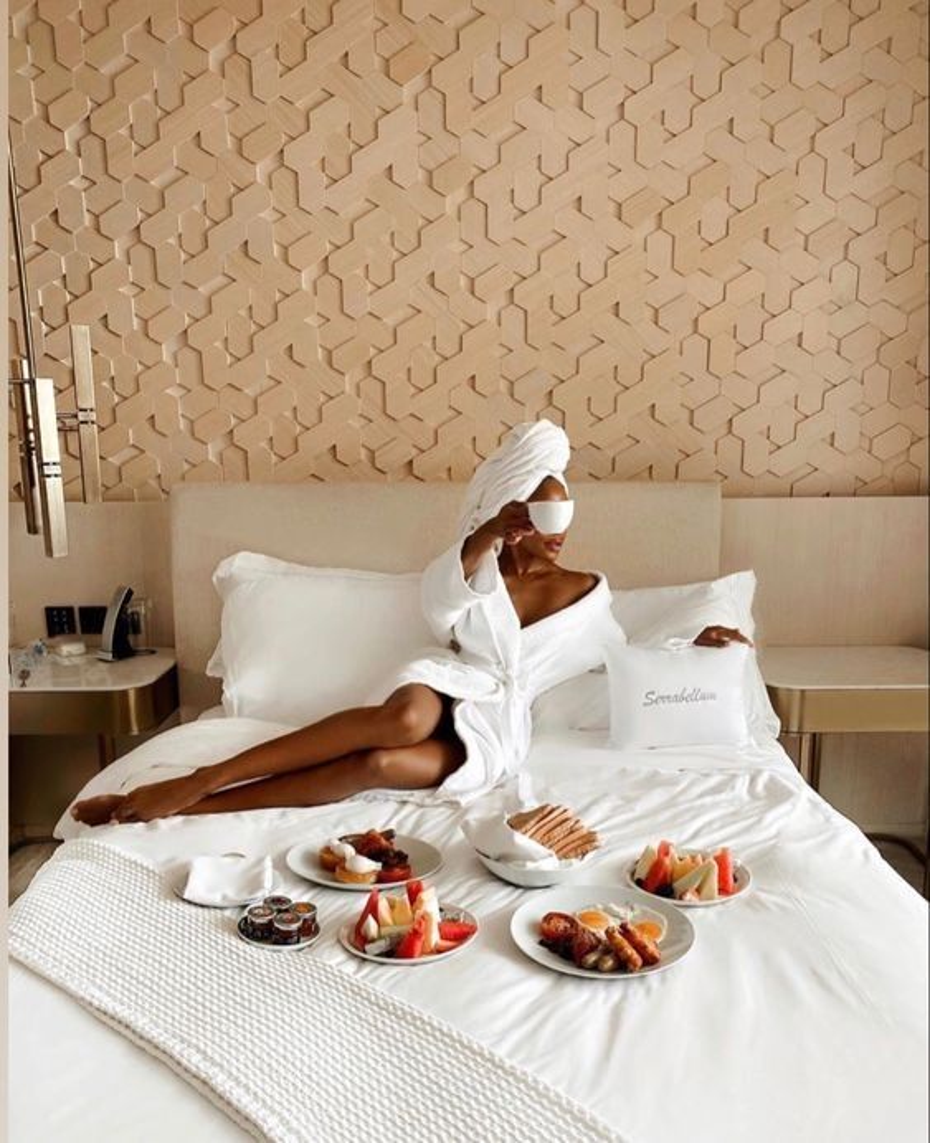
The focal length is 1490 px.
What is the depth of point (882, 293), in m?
1.56
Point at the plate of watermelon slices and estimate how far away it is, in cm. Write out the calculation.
Position in the image: (408, 927)
Endpoints: (339, 930), (476, 924)
Size in the image = sqrt((476 - 339)**2 + (930 - 924)**2) = 137 px
True size ~ 21.8 cm
Depth = focal length * true size / size in the image = 1490 * 21.8 / 137 = 237.1 cm
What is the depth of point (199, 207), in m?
1.86
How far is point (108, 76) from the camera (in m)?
1.72
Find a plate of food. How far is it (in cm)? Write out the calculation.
Position in the image: (600, 932)
Endpoints: (511, 925), (692, 940)
Size in the image = sqrt((692 - 511)**2 + (940 - 925)**2) = 182 px
True size ~ 27.2 cm
Depth = focal length * true size / size in the image = 1490 * 27.2 / 182 = 222.7 cm
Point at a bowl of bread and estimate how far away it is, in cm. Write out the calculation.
Position in the image: (534, 844)
Endpoints: (473, 844), (600, 843)
Size in the image = sqrt((600 - 473)**2 + (844 - 843)**2) = 127 px
True size ~ 21.4 cm
Depth = focal length * true size / size in the image = 1490 * 21.4 / 127 = 251.1 cm
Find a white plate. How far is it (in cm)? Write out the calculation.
Position in the image: (592, 897)
Endpoints: (511, 922), (692, 935)
Size in the image = sqrt((692 - 511)**2 + (935 - 922)**2) = 181 px
True size ~ 28.0 cm
Depth = focal length * true size / size in the image = 1490 * 28.0 / 181 = 230.5 cm
